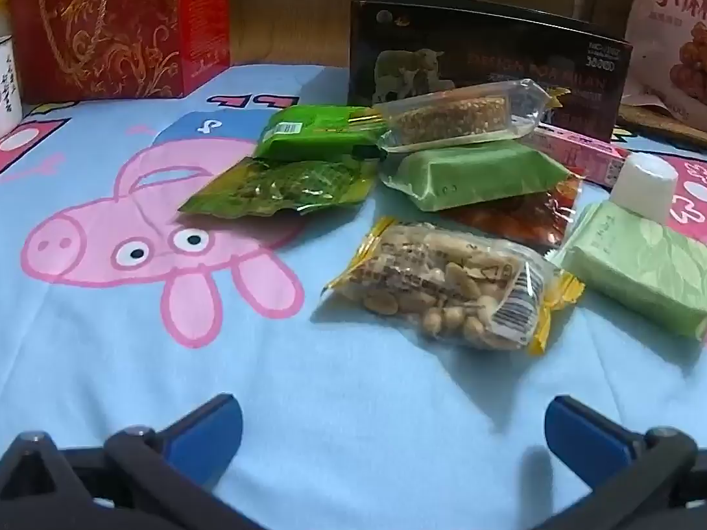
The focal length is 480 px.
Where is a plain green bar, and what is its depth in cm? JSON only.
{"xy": [473, 173], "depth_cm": 22.2}
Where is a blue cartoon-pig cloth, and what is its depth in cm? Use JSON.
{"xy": [63, 348], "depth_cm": 15.7}
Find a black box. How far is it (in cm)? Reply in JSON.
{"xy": [486, 58], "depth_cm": 29.4}
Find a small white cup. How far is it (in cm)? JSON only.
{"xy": [643, 183], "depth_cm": 21.5}
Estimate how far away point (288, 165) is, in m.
0.245
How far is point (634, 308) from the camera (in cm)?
19.5
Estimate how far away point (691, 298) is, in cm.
17.7
